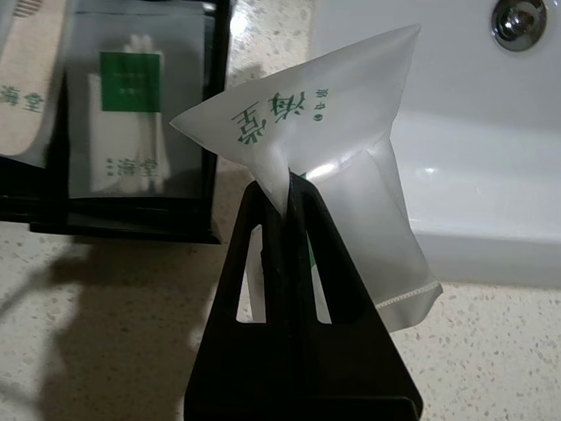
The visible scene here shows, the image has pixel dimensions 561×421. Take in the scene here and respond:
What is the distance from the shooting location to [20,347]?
0.774ft

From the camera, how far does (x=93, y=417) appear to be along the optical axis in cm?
25.2

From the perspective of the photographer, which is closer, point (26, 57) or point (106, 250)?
point (26, 57)

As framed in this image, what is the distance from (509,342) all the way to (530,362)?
24 millimetres

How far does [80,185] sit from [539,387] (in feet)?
1.074

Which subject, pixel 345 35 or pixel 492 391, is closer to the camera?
pixel 492 391

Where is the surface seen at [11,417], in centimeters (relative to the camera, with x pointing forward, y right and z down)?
(24.1, -15.8, 12.2)

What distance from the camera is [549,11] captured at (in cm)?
43.2

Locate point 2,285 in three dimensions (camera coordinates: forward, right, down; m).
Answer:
(0.229, -0.155, 0.042)

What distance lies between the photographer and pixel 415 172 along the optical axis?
0.389 meters

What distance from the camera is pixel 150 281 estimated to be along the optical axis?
0.246 metres

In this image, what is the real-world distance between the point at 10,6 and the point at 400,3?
311 millimetres

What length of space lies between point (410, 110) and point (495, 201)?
109 millimetres

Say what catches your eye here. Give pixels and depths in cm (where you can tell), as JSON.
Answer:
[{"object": "green label", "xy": [131, 83], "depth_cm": 21.7}, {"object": "translucent-white packet", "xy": [323, 119]}, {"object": "comb packet", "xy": [17, 85], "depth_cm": 20.2}]

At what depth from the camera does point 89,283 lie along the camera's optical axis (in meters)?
0.238

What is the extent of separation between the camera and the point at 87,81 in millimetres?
212

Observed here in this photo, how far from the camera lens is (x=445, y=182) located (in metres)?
0.388
